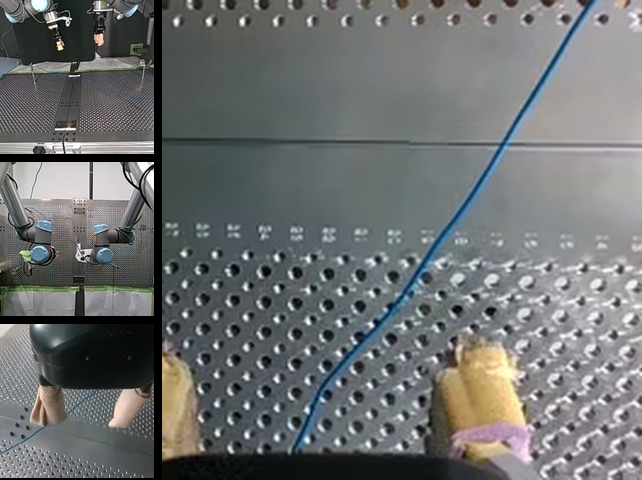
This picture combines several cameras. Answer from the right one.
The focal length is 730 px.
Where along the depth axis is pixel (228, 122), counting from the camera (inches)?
17.0
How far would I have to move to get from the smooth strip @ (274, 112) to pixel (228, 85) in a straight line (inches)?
1.2
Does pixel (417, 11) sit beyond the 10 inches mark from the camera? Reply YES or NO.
YES
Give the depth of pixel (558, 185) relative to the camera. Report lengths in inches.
17.3
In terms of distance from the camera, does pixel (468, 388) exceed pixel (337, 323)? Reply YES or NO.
NO
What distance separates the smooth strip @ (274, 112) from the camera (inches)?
17.0
